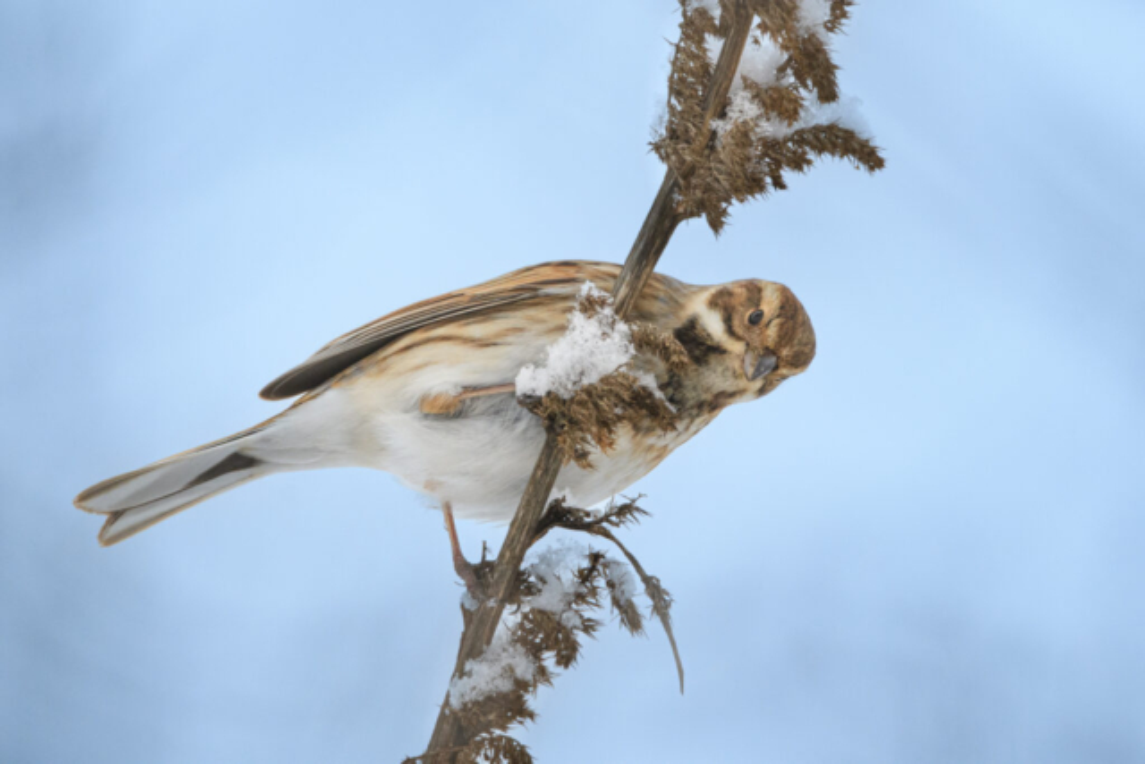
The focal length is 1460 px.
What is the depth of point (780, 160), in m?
0.229
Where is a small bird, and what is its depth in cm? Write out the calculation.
Location: (467, 396)
Endpoints: (76, 498), (805, 321)
Span in the image = √((805 - 76)² + (498 - 321)²) = 750 px
Real span ≈ 14.5 cm
Distance from the camera = focal length × real span / span in the image = 1460 × 14.5 / 750 = 28.2 cm
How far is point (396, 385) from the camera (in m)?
0.284
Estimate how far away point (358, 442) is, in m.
0.293
